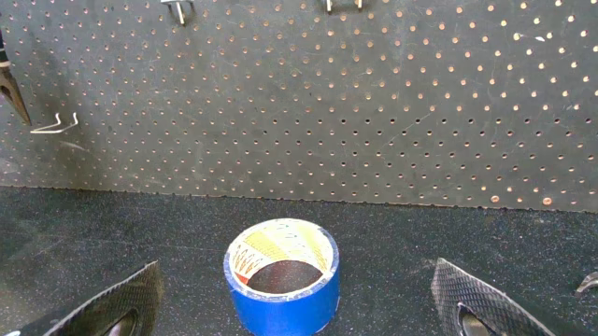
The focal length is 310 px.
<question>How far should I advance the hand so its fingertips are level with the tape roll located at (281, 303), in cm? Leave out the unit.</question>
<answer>6.5</answer>
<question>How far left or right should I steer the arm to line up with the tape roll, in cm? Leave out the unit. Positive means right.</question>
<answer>-1.2</answer>
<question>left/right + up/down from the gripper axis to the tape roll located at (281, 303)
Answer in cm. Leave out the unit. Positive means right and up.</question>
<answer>[-1.2, -10.2]</answer>
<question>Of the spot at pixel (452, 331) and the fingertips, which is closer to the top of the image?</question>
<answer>the fingertips</answer>
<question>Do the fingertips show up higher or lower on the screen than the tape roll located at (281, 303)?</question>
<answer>higher</answer>
